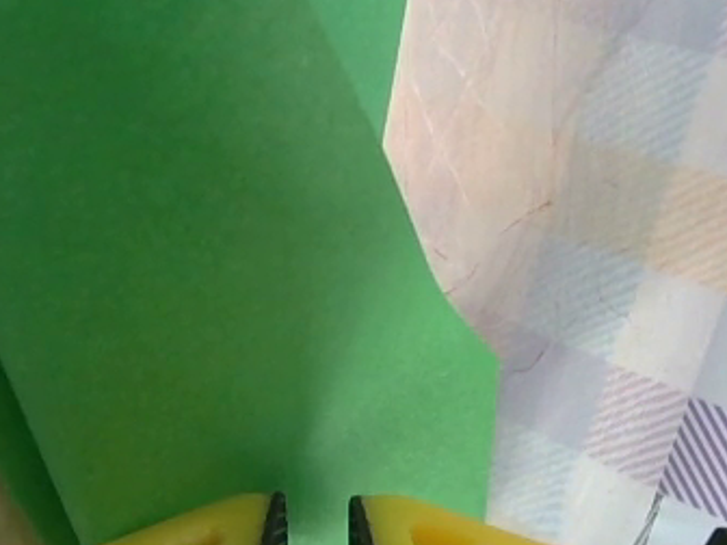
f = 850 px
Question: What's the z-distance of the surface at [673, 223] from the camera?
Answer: The surface at [673, 223] sits 33.8 centimeters from the camera.

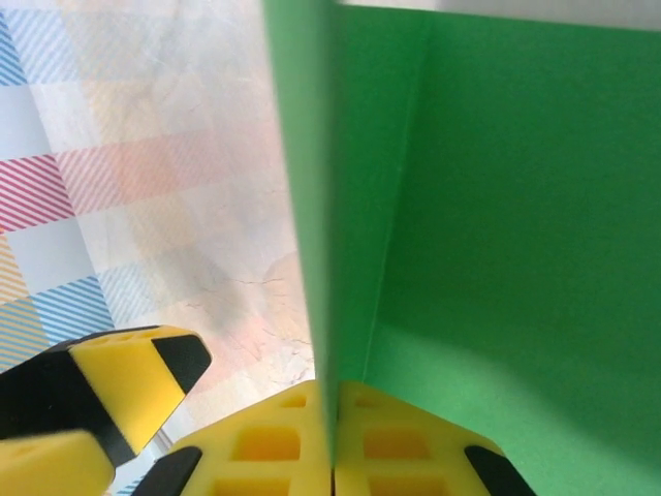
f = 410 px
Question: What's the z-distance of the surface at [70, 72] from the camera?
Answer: The surface at [70, 72] sits 30.2 centimeters from the camera.

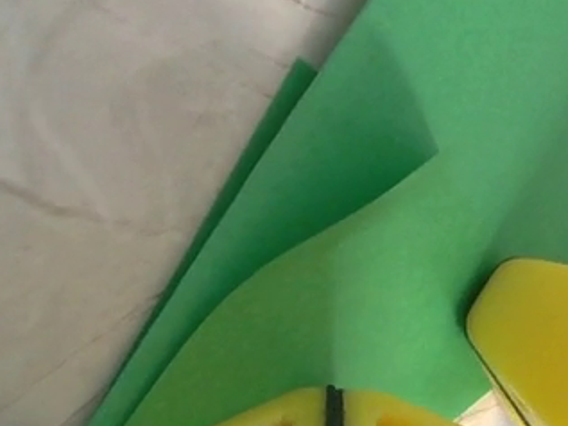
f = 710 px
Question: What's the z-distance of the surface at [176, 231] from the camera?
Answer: The surface at [176, 231] sits 7.1 centimeters from the camera.

